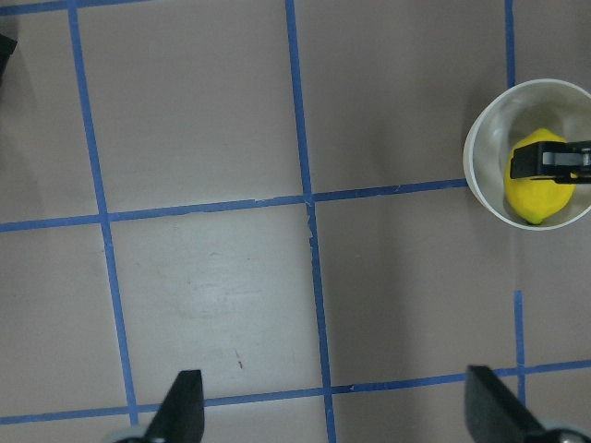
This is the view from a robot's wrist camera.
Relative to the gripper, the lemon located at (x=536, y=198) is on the right.
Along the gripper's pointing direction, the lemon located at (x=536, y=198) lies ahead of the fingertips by twenty-nine centimetres.
